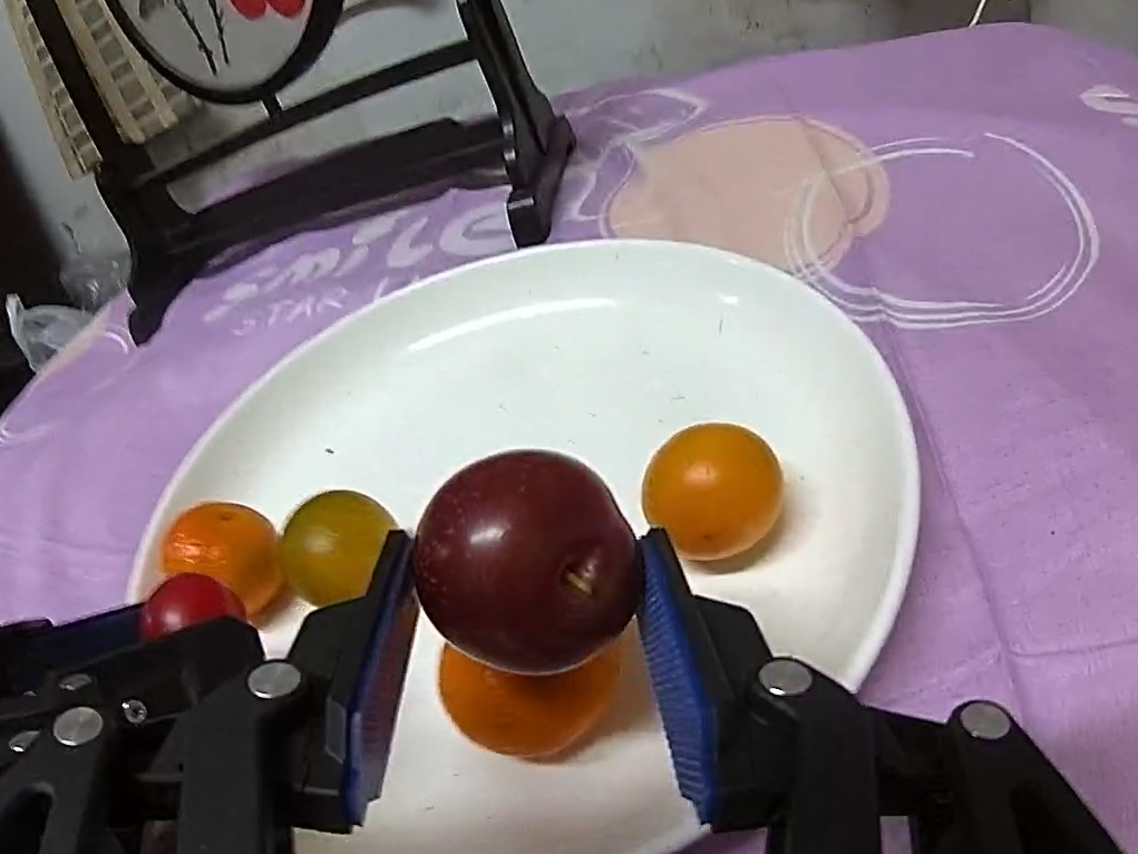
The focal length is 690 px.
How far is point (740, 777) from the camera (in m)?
0.066
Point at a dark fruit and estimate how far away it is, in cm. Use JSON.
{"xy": [525, 545], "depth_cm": 10.6}
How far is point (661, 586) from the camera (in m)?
0.103
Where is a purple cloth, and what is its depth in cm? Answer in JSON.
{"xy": [1020, 239], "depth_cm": 22.3}
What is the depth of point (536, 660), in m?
0.110
